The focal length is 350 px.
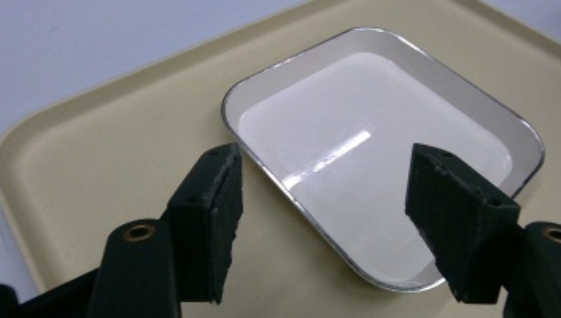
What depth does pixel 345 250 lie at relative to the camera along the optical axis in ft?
0.582

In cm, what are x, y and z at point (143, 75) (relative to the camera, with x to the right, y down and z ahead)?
(-8.9, -5.5, 22.7)

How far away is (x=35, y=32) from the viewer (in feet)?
0.877

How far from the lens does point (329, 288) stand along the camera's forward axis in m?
0.166

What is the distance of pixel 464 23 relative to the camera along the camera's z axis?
0.306 meters

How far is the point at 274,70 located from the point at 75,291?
189mm

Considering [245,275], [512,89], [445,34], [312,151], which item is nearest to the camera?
[245,275]

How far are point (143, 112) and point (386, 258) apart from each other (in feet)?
0.555

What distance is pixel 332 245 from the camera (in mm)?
167

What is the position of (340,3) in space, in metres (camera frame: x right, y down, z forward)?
(0.055, -0.140, 0.305)

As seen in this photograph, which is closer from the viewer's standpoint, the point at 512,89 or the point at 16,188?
the point at 16,188

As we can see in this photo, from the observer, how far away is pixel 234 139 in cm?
20.6

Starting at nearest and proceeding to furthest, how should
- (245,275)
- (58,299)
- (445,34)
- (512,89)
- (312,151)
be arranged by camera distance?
(58,299), (245,275), (312,151), (512,89), (445,34)

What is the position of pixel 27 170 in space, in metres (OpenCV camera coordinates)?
(-0.136, 0.006, 0.192)

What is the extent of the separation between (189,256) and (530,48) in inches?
13.32

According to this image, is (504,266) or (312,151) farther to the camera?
(312,151)

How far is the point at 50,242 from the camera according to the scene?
0.168 meters

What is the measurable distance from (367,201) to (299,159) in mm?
47

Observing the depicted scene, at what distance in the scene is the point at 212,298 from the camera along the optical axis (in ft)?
0.250

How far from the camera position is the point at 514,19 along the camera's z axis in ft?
0.966

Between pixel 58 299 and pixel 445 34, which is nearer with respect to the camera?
pixel 58 299

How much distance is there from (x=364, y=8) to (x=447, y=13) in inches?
3.20

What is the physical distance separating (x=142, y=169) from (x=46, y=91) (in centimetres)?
9.9
